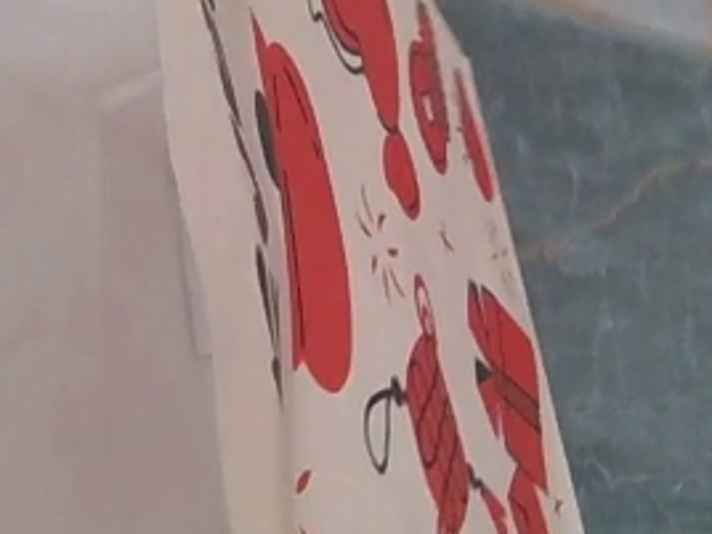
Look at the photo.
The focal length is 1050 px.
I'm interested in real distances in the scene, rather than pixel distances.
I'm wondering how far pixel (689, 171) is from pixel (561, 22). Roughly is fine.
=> 4 inches.
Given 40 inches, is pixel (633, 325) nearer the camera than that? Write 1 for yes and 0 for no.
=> 1
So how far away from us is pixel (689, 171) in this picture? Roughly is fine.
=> 18 inches.
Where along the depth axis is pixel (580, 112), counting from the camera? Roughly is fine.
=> 19 inches.
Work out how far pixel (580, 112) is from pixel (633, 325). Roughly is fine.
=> 4 inches.
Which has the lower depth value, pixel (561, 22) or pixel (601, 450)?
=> Pixel (601, 450).
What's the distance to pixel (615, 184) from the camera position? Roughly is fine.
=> 18 inches.
